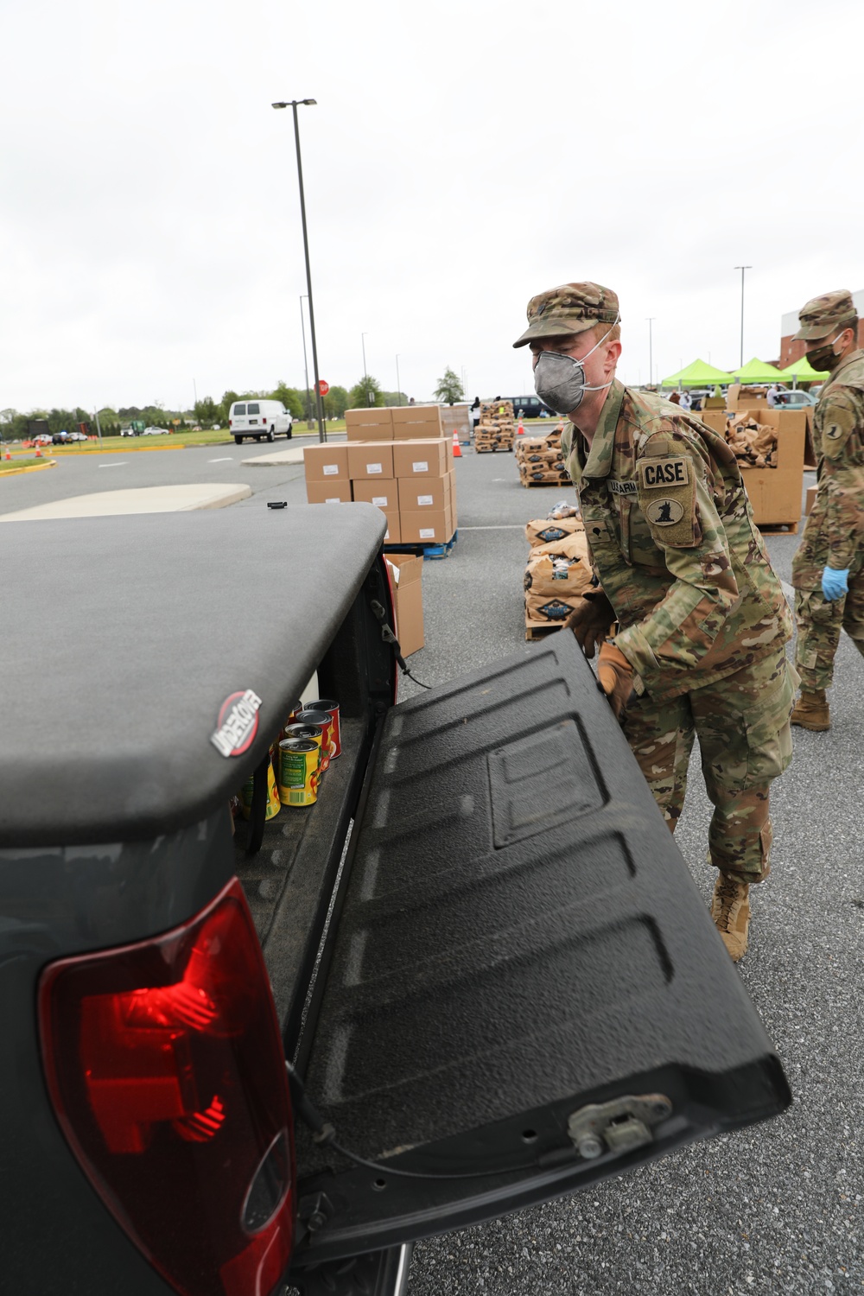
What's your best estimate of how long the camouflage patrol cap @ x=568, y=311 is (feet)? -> About 0.8 ft
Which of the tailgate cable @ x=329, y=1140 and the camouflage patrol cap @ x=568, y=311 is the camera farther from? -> The camouflage patrol cap
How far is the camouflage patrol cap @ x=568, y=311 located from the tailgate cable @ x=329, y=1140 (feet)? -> About 5.6 ft
